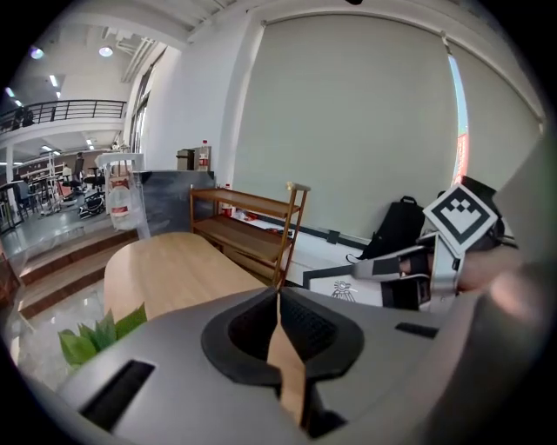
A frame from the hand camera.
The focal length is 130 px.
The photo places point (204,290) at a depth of 15 inches.
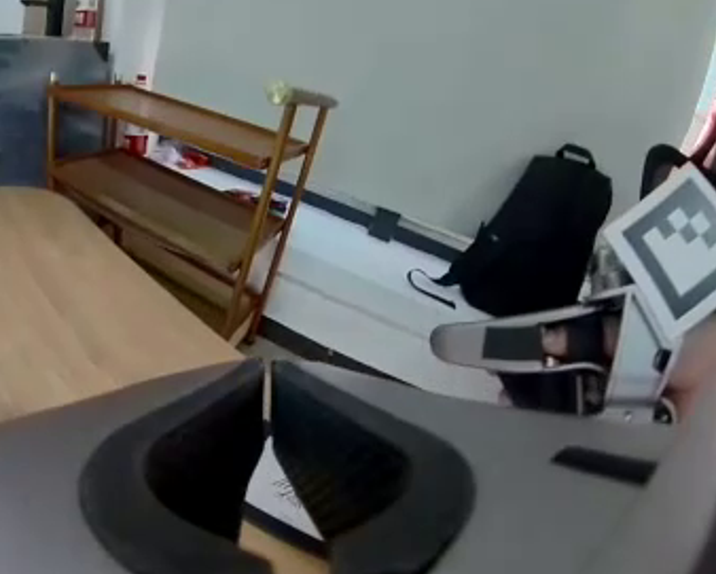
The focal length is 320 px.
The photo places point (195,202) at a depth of 31 inches.
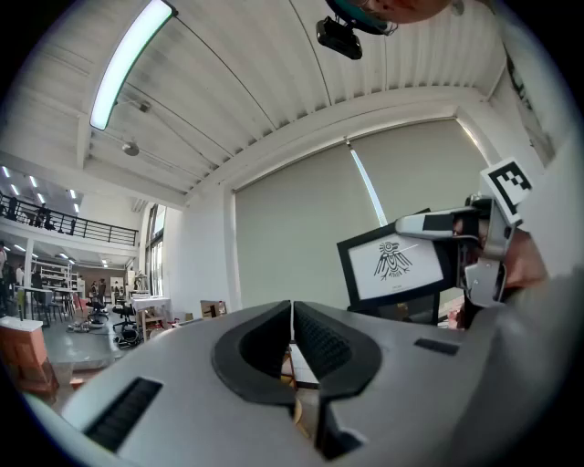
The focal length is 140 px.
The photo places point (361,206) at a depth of 52 inches.
